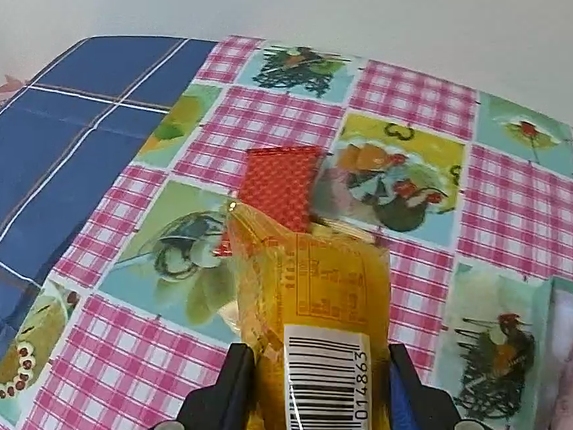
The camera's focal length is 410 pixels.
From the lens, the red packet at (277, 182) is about 29.9 cm away.
